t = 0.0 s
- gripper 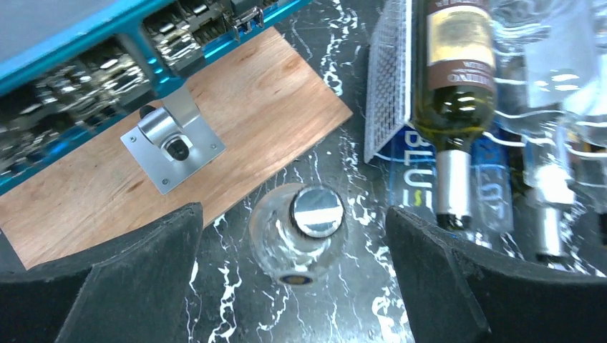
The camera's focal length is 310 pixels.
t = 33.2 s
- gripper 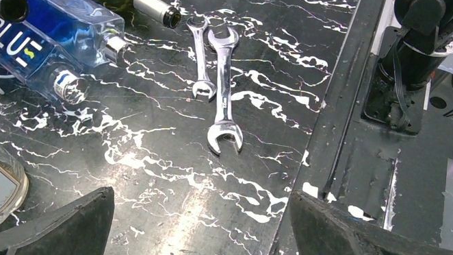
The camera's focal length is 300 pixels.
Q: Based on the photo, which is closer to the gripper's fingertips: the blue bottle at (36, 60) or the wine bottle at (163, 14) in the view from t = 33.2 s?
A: the blue bottle
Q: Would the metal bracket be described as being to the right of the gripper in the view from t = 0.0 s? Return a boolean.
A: false
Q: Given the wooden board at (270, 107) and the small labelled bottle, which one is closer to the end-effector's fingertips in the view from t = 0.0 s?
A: the small labelled bottle
